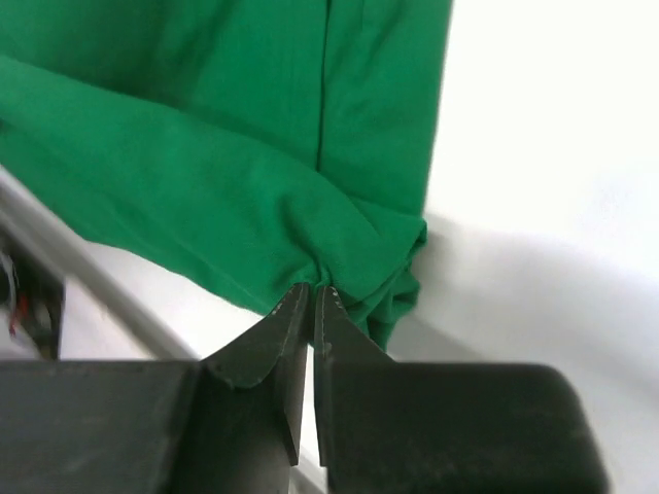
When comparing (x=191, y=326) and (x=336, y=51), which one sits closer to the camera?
(x=336, y=51)

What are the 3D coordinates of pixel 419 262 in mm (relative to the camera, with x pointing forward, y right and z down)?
(192, 43, 5)

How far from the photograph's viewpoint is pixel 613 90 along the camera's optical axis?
142 millimetres

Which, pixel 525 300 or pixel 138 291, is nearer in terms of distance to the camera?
pixel 525 300

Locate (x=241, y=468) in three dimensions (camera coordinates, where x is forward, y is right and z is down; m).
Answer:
(0.060, -0.013, 0.032)

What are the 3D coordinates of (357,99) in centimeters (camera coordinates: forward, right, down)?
(18.4, 1.3, -7.1)

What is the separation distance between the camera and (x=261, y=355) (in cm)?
8.4

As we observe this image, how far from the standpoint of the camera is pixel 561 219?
15.7 cm

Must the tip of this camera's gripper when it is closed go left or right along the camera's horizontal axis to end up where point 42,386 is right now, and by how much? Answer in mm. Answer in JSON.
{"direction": "left", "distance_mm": 18}

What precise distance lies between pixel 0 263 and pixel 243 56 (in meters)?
0.43

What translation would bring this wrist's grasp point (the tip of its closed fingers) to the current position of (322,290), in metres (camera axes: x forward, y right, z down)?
(-0.009, 0.004, -0.004)

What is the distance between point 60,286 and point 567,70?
0.46 m

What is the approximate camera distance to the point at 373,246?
6.27 inches

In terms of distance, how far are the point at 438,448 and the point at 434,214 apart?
0.531ft

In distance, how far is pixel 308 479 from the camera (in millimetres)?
255

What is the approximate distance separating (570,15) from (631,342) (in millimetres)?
123

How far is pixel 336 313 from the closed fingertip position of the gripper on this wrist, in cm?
3.6

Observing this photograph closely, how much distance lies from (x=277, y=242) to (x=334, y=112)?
0.07 metres

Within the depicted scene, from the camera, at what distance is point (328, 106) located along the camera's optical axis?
19.1 cm

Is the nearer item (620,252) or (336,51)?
(620,252)

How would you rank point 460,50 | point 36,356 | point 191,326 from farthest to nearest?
point 36,356, point 191,326, point 460,50

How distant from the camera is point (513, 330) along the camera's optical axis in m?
0.17

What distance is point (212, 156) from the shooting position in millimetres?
186

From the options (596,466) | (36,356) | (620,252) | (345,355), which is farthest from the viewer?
(36,356)

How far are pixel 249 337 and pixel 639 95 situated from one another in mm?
153

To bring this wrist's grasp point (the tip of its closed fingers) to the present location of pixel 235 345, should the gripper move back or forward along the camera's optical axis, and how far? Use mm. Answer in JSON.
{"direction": "back", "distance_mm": 58}

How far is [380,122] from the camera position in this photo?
184mm
